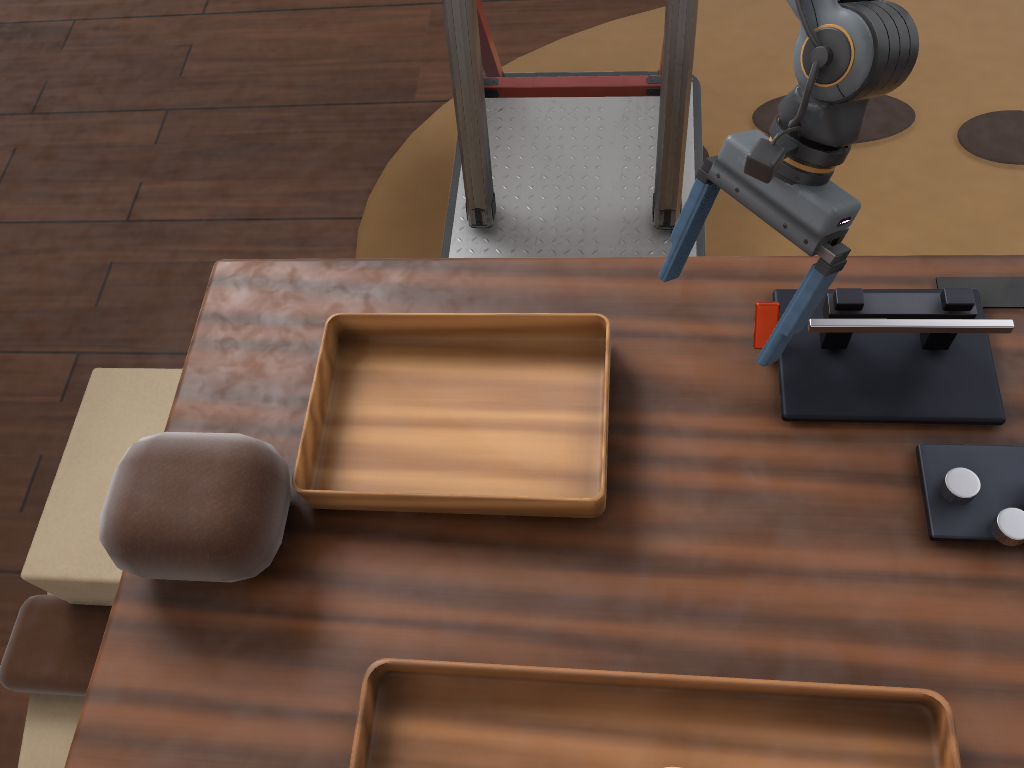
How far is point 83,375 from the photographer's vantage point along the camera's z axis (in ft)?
6.698

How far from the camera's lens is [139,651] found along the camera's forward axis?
89.7 centimetres

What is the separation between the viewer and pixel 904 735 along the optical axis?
756 millimetres

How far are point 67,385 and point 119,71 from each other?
104.3 centimetres

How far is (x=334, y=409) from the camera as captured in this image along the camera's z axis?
1.004 m

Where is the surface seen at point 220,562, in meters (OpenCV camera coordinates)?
(-0.276, 0.169, 0.846)

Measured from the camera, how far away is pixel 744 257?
105.0 cm

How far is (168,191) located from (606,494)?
5.889 feet

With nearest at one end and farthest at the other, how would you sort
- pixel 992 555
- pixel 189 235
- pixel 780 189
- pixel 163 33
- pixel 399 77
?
pixel 780 189 → pixel 992 555 → pixel 189 235 → pixel 399 77 → pixel 163 33

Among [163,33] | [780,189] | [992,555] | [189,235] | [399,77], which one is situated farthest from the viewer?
[163,33]

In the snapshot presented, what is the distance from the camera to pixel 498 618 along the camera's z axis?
87.3 centimetres

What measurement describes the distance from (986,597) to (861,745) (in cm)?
19.5

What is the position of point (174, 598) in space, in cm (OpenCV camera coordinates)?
(-34.8, 22.1, 92.1)

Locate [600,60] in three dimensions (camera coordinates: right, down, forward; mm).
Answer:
(232, -849, 2348)

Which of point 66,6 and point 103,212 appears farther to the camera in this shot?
point 66,6

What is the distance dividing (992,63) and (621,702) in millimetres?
2059

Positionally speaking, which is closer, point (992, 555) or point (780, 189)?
point (780, 189)

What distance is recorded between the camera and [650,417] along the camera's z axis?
960 mm

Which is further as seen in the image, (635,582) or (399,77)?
(399,77)

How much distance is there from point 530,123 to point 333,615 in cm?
137.9

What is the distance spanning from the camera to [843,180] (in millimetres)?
2063

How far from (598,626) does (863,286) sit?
49.0 cm

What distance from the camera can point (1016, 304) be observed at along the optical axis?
3.191ft
